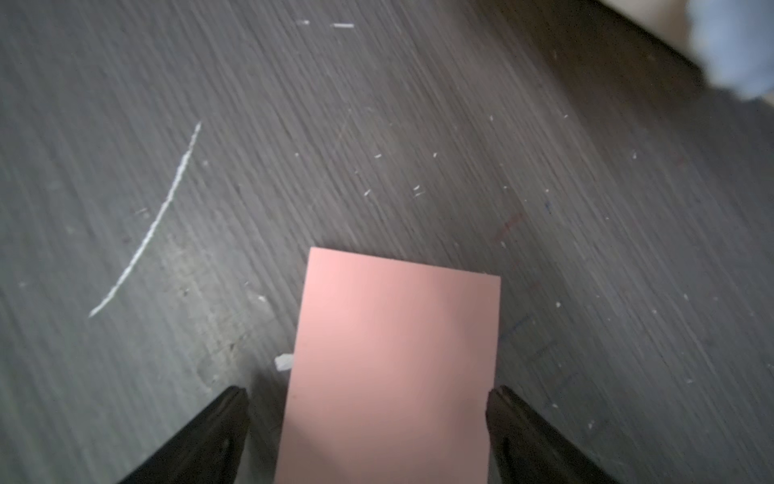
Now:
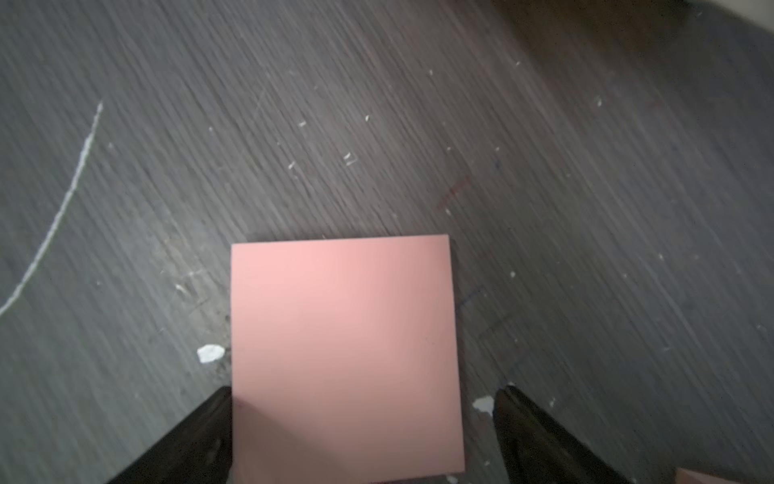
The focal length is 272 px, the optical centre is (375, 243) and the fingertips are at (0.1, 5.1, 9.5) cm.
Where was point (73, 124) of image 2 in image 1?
[173, 141]
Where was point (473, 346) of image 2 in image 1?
[522, 369]
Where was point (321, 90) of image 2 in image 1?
[396, 127]
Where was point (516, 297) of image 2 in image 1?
[560, 325]
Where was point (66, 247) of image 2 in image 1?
[159, 254]
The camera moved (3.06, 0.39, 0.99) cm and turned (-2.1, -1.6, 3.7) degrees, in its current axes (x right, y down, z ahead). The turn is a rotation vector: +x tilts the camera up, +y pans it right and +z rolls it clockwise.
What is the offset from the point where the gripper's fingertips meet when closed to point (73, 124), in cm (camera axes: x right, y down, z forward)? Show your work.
In image 1: (173, 141)
Lens distortion: small
With the camera's turn undone = (173, 141) rotated by (2.1, 1.6, -3.7) degrees = (176, 145)
Parallax in x = 176 - 73 = 103 px
Pixels from centre = 176 - 375 = -199 px
Depth = (focal length * move right - pixels from centre * move ahead) / parallax = (272 * 3.06 - (-199) * 0.99) / 103 = (832.32 - (-197.01)) / 103 = 1029.33 / 103 = 10.0 cm
Right of the camera ≈ -11.1 cm
Down from the camera ≈ -4.1 cm
From the fingertips = (right, down, depth) - fingertips = (-11.1, -4.1, 10.0) - (0.1, 5.1, 9.5) = (-11.2, -9.2, 0.5) cm
If I closed now, would that point be between the fingertips? no
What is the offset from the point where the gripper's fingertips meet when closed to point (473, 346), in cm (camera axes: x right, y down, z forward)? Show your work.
In image 1: (522, 369)
Lens distortion: small
With the camera's turn undone = (522, 369) rotated by (2.1, 1.6, -3.7) degrees = (537, 349)
Parallax in x = 537 - 473 = 64 px
Pixels from centre = 537 - 375 = 162 px
Depth = (focal length * move right - pixels from centre * move ahead) / parallax = (272 * 3.06 - 162 * 0.99) / 64 = (832.32 - 160.38) / 64 = 671.94 / 64 = 10.5 cm
Right of the camera ≈ 3.8 cm
Down from the camera ≈ 3.7 cm
From the fingertips = (right, down, depth) - fingertips = (3.8, 3.7, 10.5) - (0.1, 5.1, 9.5) = (3.7, -1.4, 1.0) cm
If I closed now, would that point be between the fingertips? no
